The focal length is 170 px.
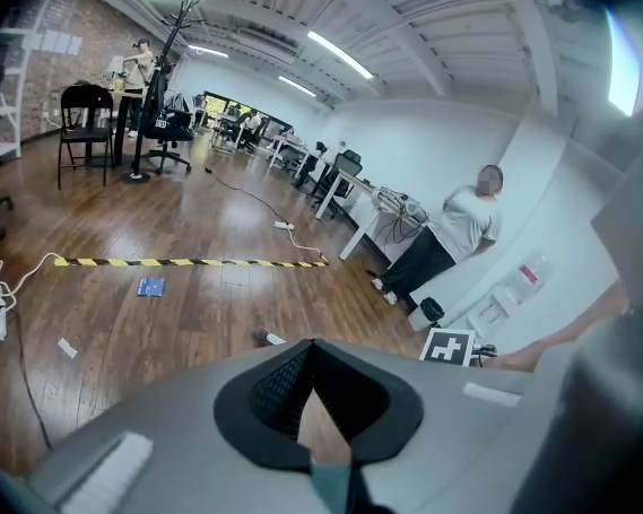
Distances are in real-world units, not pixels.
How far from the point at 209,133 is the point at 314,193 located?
3.867 meters

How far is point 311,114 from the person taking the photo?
4.782m

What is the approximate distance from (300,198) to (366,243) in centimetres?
135.4

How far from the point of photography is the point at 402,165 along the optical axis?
241.4 centimetres

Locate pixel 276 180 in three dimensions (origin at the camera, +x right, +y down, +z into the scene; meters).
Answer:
(-0.847, -1.476, 3.028)

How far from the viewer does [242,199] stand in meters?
1.707

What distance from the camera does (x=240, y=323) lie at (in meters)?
0.726

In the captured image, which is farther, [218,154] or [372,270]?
[218,154]

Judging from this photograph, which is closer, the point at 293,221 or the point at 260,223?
the point at 260,223

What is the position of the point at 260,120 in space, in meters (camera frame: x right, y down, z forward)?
(-1.641, -3.850, 3.844)

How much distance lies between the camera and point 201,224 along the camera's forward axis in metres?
1.077

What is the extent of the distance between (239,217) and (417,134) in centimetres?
289.3

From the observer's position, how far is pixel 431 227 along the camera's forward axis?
4.239 ft

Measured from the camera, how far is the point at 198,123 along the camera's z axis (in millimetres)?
3461

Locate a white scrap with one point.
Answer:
(67, 348)

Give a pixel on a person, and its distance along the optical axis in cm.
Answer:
(455, 228), 113.8 cm

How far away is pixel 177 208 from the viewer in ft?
3.427

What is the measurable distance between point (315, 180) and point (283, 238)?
11.471 ft

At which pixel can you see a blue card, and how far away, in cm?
(151,288), 57.0 cm

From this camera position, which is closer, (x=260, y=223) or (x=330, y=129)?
(x=260, y=223)
